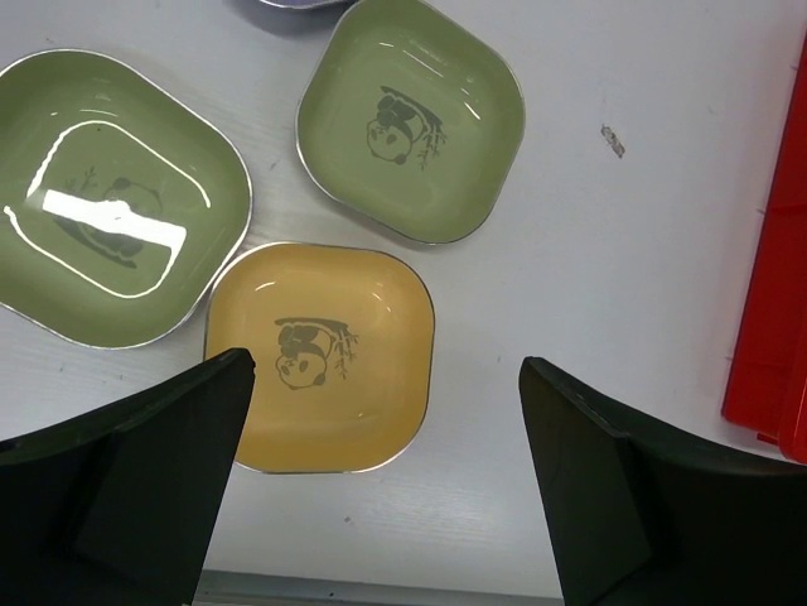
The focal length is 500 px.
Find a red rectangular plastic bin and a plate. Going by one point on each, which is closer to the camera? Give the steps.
Red rectangular plastic bin: pixel (766, 400), depth ≈ 42.1 cm
Plate: pixel (127, 198), depth ≈ 29.7 cm
Depths: 29.7 < 42.1
Closer: plate
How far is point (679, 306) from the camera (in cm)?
44.1
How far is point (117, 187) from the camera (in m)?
0.295
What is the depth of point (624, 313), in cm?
42.2
